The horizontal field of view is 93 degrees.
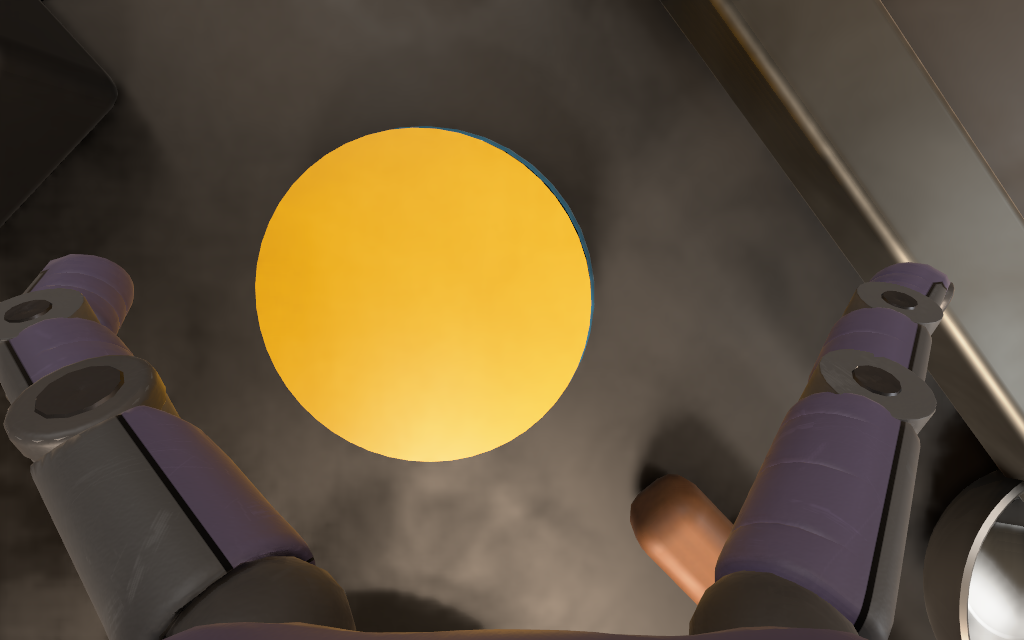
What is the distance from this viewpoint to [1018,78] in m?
0.17

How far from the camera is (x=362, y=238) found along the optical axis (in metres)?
0.15

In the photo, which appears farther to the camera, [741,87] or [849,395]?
[741,87]

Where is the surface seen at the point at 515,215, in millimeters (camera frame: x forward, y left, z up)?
(146, -1, 31)

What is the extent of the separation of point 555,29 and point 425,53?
46mm

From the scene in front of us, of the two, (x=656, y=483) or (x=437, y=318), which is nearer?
(x=437, y=318)

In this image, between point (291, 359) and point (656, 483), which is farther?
point (656, 483)

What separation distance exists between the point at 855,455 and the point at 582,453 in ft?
0.44

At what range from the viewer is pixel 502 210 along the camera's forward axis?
14.6 cm

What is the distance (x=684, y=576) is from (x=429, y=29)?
213 millimetres

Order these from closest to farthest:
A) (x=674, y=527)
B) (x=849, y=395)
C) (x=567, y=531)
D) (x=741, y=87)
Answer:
(x=849, y=395)
(x=741, y=87)
(x=674, y=527)
(x=567, y=531)

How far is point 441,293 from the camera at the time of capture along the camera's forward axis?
148 mm

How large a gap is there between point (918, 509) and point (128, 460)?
0.854 ft

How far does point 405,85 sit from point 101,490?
0.504 ft

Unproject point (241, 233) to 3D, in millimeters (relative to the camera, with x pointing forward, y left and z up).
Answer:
(185, 103, 33)

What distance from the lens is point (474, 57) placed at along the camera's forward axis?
0.560ft

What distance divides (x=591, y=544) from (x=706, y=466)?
0.06 meters

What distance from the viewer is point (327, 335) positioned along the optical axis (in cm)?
15.3

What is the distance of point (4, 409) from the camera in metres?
0.20

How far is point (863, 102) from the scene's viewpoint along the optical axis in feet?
0.43

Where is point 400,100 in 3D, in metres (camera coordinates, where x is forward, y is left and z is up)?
(0.174, 0.040, 0.078)

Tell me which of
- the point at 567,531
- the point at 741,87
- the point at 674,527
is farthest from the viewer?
the point at 567,531

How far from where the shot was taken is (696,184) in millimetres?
177
